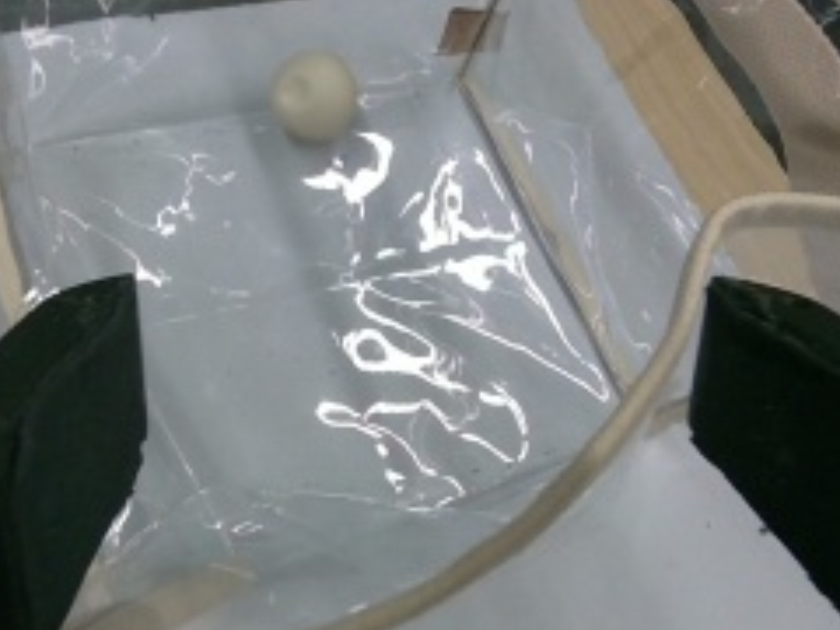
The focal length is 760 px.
In the real world, how wide is the small white ball (mm)? 43 mm
What's the range from the camera to the small white ball (mm)? 376 mm
